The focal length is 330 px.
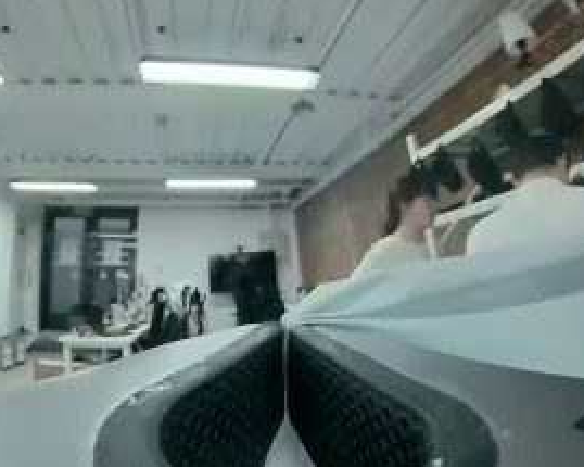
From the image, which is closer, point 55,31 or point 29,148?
point 55,31

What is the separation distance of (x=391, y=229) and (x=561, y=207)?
778 mm

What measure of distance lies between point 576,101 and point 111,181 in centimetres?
498.5

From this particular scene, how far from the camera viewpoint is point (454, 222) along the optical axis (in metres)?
1.723

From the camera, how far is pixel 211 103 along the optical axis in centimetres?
274.9

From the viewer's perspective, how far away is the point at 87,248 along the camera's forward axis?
182.43 inches

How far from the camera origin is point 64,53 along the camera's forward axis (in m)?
1.892

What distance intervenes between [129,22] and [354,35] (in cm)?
164.8

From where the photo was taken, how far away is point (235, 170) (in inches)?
182.69

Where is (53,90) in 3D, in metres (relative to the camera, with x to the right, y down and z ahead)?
(-2.071, -1.150, 2.238)

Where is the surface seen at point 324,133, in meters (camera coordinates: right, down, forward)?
(0.413, -1.223, 3.906)

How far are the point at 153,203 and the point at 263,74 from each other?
3641mm

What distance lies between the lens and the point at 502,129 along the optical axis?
1251mm

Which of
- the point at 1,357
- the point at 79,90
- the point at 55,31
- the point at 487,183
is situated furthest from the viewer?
the point at 1,357

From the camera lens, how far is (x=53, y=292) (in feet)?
14.864

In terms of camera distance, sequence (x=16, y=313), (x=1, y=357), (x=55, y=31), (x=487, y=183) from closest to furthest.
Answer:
(x=487, y=183)
(x=55, y=31)
(x=1, y=357)
(x=16, y=313)

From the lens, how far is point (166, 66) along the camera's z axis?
173.5 centimetres

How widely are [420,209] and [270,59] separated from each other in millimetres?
1801

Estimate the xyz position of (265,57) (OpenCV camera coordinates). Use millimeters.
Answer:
(-200, -1373, 2318)

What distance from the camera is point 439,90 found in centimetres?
243.4

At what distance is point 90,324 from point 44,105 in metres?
2.036

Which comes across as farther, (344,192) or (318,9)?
(344,192)
